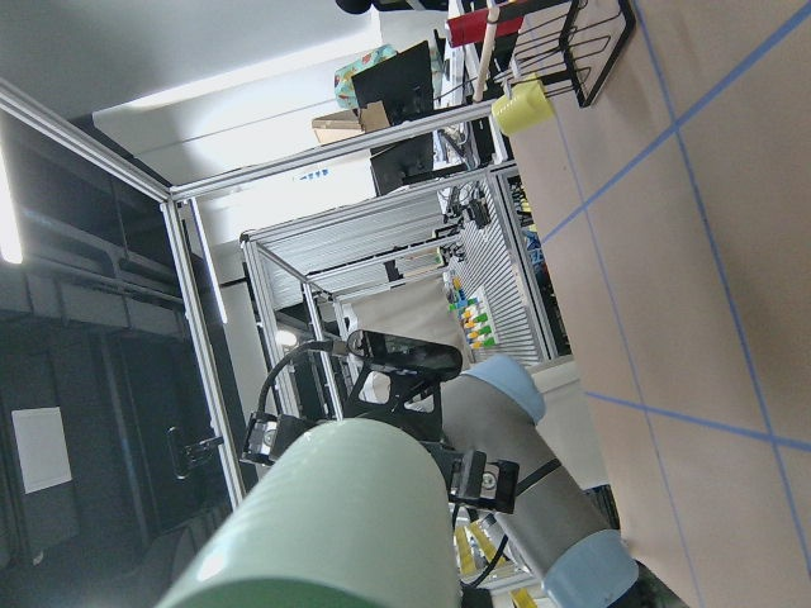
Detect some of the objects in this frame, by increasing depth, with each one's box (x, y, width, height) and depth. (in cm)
yellow cup: [492, 80, 62, 57]; 90.9 cm
black wire dish rack: [493, 0, 143, 108]; 96.6 cm
metal frame: [0, 79, 493, 429]; 97.6 cm
red box: [447, 9, 76, 39]; 134.2 cm

